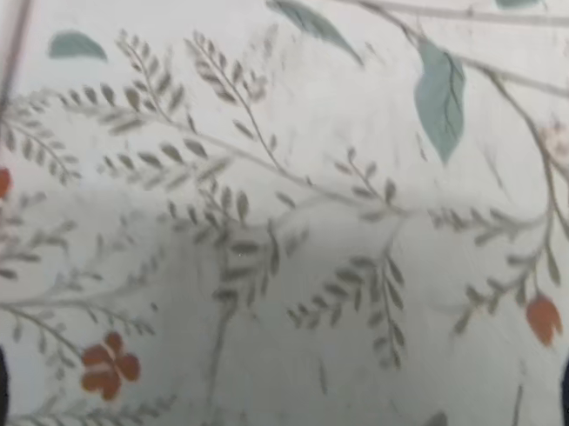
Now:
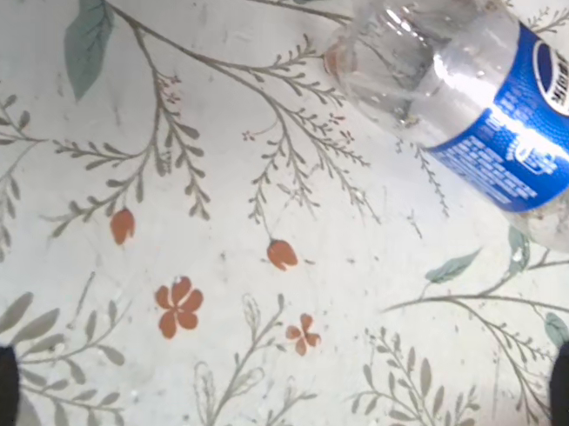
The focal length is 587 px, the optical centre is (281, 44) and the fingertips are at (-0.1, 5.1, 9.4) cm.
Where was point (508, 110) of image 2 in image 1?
out of view
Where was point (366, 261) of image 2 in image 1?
out of view
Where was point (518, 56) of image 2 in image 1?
out of view
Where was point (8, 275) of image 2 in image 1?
[409, 386]
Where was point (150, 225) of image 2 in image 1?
out of view
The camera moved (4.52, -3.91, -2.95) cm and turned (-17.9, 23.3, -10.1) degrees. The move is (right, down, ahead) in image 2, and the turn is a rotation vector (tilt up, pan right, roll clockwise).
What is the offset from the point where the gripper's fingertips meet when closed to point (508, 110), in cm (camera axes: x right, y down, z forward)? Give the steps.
Same point in image 1: out of view, so can't triangulate
Depth ≈ 19.4 cm
Right of the camera ≈ 7.5 cm
Down from the camera ≈ 2.0 cm
Offset = (right, down, depth) − fingertips = (7.5, 2.0, 19.4) − (-0.1, 5.1, 9.4) = (7.6, -3.1, 10.0) cm
Would the fingertips close on that exact spot? no
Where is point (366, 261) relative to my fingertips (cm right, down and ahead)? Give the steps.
Same point in image 1: out of view, so can't triangulate
Depth ≈ 22.1 cm
Right of the camera ≈ 3.2 cm
Down from the camera ≈ 7.6 cm
Offset = (right, down, depth) − fingertips = (3.2, 7.6, 22.1) − (-0.1, 5.1, 9.4) = (3.3, 2.5, 12.7) cm
Would the fingertips close on that exact spot? no
